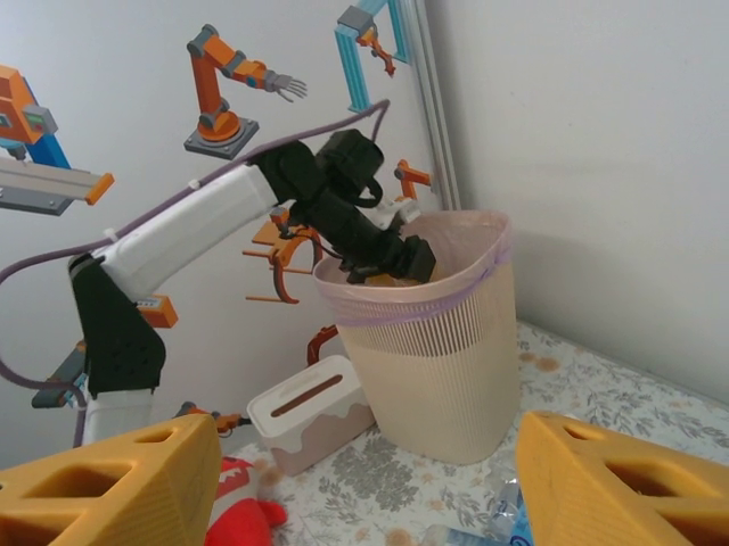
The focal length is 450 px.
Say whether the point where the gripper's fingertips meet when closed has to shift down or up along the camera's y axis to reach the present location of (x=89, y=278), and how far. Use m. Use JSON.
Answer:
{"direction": "up", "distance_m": 0.029}

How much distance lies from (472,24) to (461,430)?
69.0 centimetres

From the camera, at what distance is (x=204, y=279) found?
760 mm

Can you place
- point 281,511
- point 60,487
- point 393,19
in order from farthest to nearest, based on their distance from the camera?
point 393,19 → point 281,511 → point 60,487

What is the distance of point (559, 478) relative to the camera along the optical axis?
0.075 m

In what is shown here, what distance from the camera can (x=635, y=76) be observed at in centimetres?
59.2

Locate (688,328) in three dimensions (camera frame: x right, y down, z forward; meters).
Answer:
(0.479, 0.084, 0.660)

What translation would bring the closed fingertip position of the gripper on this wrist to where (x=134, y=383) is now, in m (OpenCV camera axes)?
(-0.219, 0.072, 0.328)

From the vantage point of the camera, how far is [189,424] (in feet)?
0.276

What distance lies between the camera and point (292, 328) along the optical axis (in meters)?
0.868

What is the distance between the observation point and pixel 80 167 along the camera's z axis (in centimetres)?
64.1

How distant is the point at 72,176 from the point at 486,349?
2.036 ft

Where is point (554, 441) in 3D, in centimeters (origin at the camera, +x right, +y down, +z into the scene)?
(3.2, 2.9, 7.7)

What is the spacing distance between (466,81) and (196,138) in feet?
1.693

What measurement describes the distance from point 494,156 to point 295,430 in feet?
2.036

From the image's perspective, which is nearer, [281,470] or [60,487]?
[60,487]

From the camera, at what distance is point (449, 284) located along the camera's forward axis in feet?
1.642

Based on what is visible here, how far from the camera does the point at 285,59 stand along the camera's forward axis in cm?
74.5

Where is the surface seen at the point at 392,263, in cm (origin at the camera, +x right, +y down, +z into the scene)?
(3.3, -1.1, 55.7)

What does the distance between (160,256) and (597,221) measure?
652 mm

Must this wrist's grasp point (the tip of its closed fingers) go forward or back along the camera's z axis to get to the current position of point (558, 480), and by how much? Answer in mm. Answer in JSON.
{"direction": "back", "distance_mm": 18}

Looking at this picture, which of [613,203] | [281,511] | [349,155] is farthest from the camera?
[613,203]

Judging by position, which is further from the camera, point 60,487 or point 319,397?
point 319,397

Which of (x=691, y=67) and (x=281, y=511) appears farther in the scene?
(x=281, y=511)

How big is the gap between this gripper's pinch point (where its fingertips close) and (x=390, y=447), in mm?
653

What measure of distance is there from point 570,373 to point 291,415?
46.3 centimetres

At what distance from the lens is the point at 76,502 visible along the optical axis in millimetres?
60
